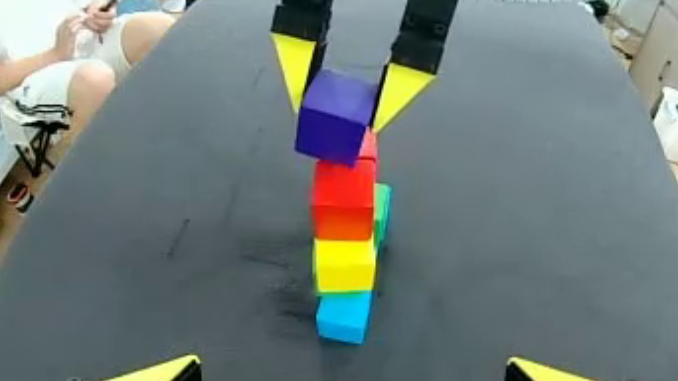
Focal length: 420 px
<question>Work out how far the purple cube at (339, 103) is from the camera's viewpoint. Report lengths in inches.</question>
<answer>7.1 in</answer>
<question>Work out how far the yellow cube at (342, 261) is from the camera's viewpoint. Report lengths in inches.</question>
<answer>8.4 in</answer>
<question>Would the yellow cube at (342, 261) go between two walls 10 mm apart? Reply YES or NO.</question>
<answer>NO</answer>
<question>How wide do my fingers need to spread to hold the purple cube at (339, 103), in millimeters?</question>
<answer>30 mm</answer>
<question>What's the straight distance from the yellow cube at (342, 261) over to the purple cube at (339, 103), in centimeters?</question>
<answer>8.1 cm</answer>
